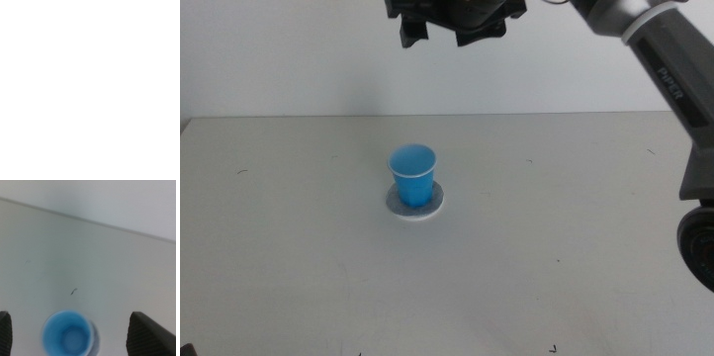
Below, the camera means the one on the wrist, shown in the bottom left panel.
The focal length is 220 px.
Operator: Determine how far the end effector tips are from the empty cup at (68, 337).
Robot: The empty cup at (68, 337) is 25.0 centimeters away.
